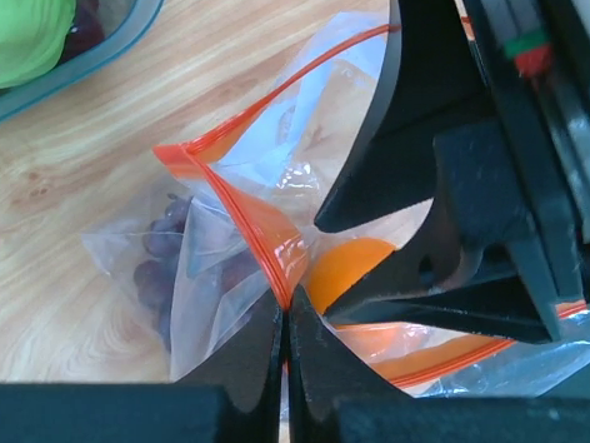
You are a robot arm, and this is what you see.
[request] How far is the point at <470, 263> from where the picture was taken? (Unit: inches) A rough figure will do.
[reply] Around 3 inches.
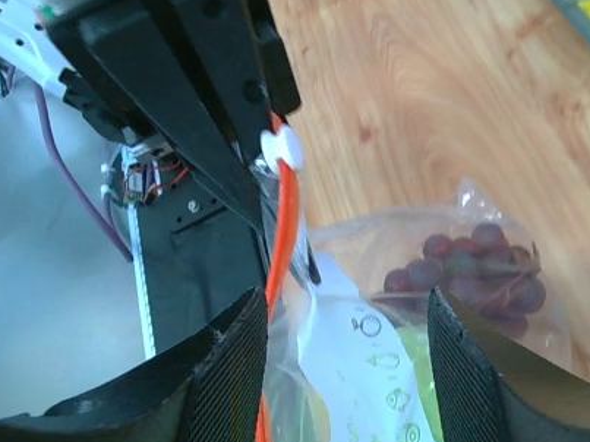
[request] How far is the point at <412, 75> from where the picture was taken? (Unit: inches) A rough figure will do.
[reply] Around 20 inches.
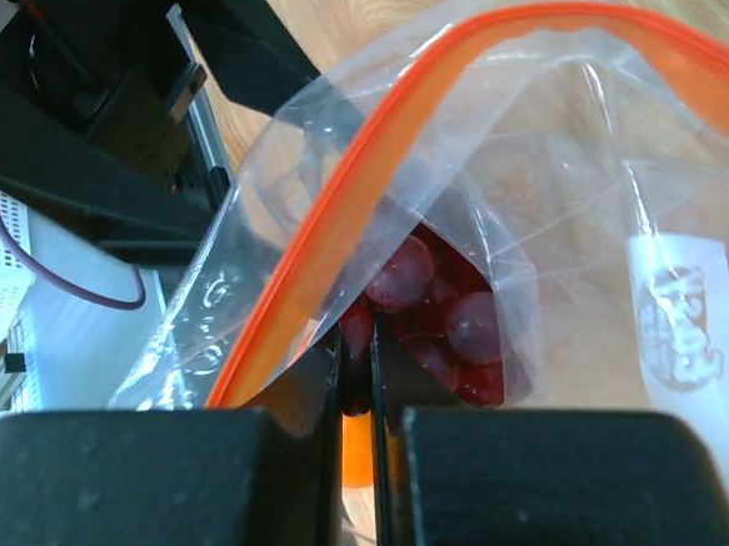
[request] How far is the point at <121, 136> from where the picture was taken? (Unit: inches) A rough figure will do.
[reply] Around 7 inches.
